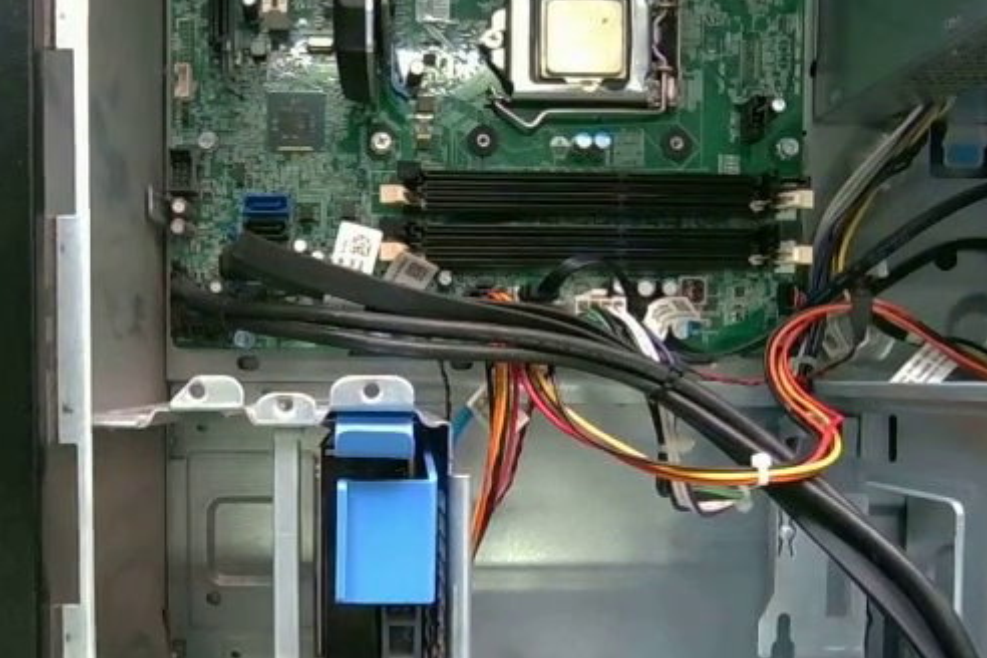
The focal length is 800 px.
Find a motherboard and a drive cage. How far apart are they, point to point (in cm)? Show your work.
Motherboard: at (538, 139), depth ≈ 30.4 cm
Drive cage: at (263, 404), depth ≈ 16.6 cm
Gap across the image ≈ 13.4 cm
Depth gap = 30.4 - 16.6 = 13.8 cm
Distance = sqrt(gap across the image^2 + depth gap^2) = sqrt(13.4^2 + 13.8^2) = 19.2 cm
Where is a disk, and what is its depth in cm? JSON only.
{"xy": [388, 522], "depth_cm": 16.5}
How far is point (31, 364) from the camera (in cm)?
14.8
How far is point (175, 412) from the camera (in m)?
0.17
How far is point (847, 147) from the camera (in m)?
0.32
